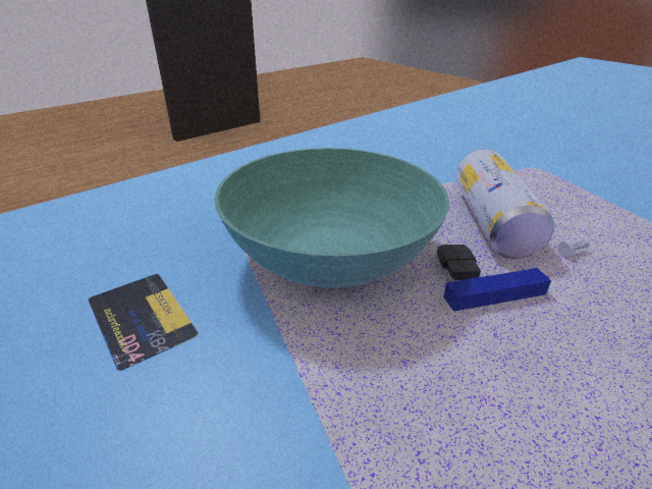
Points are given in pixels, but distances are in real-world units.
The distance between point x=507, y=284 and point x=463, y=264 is 4.0 cm.
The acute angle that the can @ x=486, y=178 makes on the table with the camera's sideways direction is 89 deg.
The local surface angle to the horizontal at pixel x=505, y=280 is 0 deg.
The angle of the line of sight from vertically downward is 56 deg.
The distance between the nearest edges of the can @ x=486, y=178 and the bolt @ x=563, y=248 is 1.9 cm.
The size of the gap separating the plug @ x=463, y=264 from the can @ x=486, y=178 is 1.7 cm.
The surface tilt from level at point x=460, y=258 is 7 deg.
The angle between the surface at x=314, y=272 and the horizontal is 65 deg.
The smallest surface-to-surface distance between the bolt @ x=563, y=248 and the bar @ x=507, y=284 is 5.3 cm.
